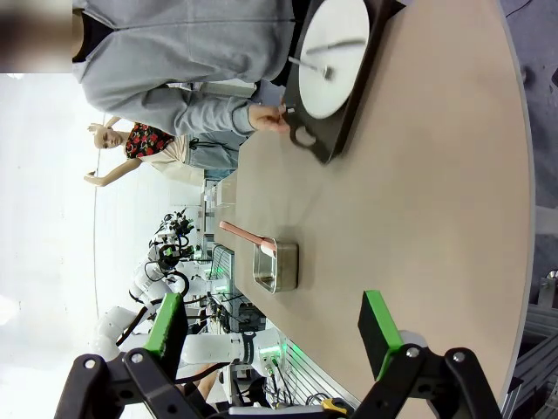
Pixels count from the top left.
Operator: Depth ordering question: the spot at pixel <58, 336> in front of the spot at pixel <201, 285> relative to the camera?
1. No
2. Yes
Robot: 1
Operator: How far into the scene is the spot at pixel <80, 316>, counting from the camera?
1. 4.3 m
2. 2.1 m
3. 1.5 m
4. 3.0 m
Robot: 1
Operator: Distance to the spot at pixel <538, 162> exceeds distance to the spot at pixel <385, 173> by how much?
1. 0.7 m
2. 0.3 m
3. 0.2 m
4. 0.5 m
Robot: 4
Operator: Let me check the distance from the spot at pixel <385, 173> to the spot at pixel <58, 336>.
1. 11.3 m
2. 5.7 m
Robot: 2
